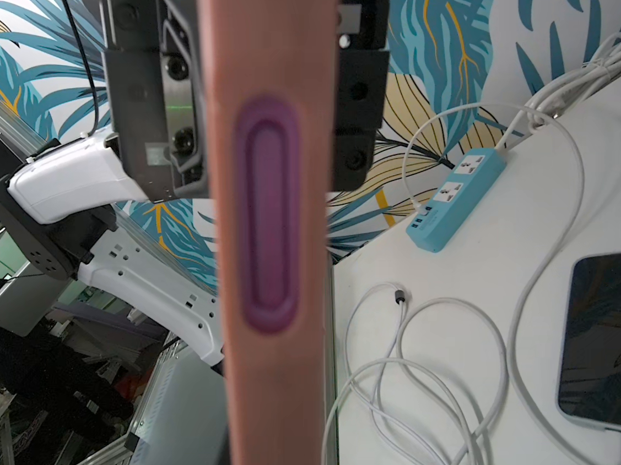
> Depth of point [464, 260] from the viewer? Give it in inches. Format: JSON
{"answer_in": 20.0}
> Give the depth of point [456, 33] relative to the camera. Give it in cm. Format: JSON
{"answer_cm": 57.5}
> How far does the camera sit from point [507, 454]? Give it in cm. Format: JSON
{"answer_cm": 34.2}
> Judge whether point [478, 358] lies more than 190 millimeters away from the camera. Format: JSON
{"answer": true}
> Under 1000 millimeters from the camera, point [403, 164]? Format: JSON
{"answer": true}
